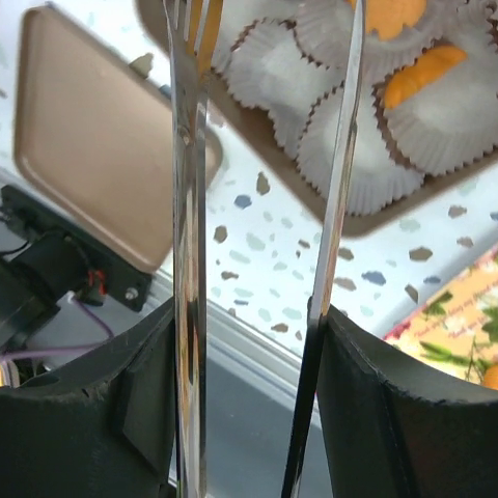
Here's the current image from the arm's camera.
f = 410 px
(1) Should a planner that only sees the left half of the picture be able to grasp the paper cup at pixel (379, 182)?
Solution: No
(2) If a person described the lid at pixel (92, 142) as being to the left of the paper cup at pixel (379, 182) here, did they make an error?
Solution: No
